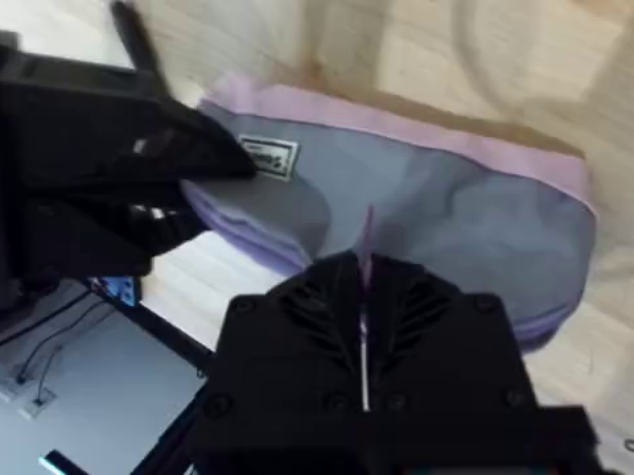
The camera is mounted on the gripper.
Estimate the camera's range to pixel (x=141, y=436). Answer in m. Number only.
2.461
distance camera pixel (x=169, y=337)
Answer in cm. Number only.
270.2
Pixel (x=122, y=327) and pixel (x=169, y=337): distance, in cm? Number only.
24.8
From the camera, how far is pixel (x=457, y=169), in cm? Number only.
22.1
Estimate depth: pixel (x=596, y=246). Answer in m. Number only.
0.250
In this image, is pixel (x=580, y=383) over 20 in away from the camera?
No.
